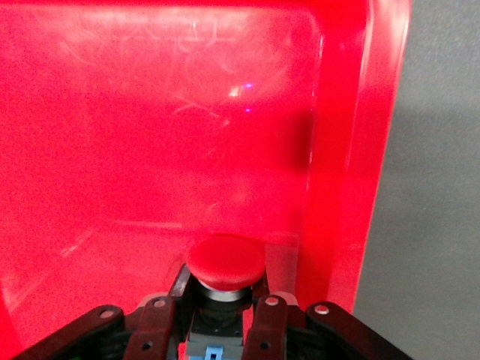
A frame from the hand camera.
**Can I get the width of the red-capped button @ 225,261? Roughly is fine.**
Roughly 4 cm.

**What's the distance from my viewpoint to the red-capped button @ 225,261? Roughly is fine.**
The camera is 14 cm from the red-capped button @ 225,261.

